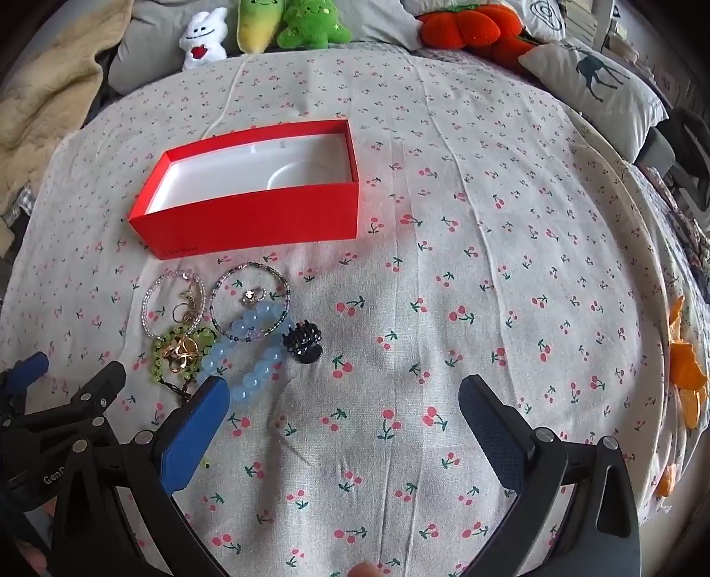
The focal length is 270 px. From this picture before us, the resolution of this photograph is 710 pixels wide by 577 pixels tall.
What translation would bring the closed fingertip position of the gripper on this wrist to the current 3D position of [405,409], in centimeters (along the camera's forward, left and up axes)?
(2.0, -3.3, -2.9)

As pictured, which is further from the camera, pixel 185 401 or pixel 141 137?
pixel 141 137

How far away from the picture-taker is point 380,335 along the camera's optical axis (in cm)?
17.4

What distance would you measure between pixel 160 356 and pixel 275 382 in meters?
0.10

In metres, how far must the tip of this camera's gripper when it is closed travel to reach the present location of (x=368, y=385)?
0.04

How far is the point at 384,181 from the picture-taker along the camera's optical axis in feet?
0.79

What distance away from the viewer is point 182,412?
7.3cm

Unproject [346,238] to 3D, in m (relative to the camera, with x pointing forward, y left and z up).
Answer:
(0.211, 0.001, 0.048)

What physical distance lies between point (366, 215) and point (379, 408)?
153mm

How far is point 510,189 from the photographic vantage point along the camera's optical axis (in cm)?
24.0

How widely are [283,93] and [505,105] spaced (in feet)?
1.15

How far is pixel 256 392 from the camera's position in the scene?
0.520 ft

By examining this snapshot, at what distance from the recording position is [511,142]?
284mm

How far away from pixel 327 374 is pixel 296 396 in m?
0.02

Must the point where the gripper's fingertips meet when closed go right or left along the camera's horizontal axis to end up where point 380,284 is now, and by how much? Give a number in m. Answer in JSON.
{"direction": "right", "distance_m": 0.021}

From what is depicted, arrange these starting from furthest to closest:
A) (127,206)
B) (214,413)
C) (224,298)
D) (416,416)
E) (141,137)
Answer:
(141,137) > (127,206) > (224,298) > (416,416) > (214,413)

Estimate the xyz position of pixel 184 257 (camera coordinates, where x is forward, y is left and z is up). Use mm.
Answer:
(206, 143, 37)

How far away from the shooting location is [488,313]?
7.11 inches

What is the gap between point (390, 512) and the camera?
119mm

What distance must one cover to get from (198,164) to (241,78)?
0.854 ft

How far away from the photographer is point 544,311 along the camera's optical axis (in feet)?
0.59

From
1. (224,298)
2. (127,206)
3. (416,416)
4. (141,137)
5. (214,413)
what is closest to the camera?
(214,413)

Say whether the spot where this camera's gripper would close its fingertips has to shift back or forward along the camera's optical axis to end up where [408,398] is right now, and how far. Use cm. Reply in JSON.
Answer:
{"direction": "forward", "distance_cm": 2.4}

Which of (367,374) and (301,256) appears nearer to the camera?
(367,374)

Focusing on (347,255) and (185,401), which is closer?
(185,401)

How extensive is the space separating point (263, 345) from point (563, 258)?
0.28 metres

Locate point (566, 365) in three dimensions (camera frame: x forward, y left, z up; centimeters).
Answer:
(16.1, -17.5, -5.3)
